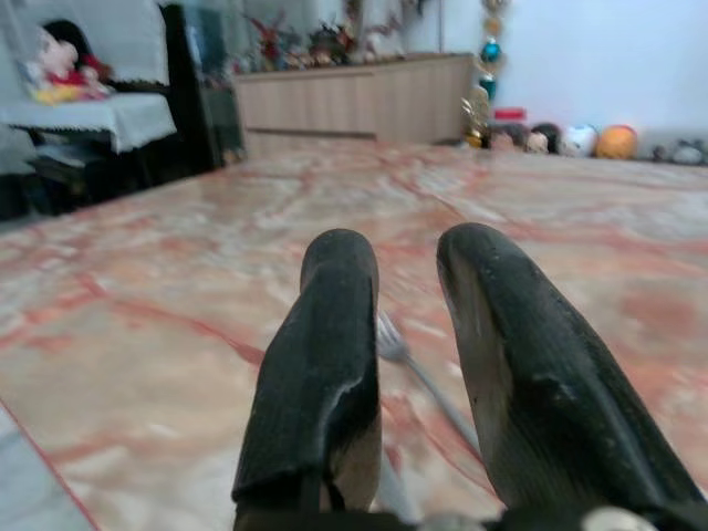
camera depth of the fork at (388, 336)	36.2 centimeters
distance camera to the surface at (443, 493)	23.6 centimeters
depth excess of the surface at (187, 237) over the surface at (345, 509)	53.4 centimeters
the surface at (530, 277) distance to camera	7.7 centimeters
further back: the surface at (627, 336) or the surface at (593, 344)	The surface at (627, 336)
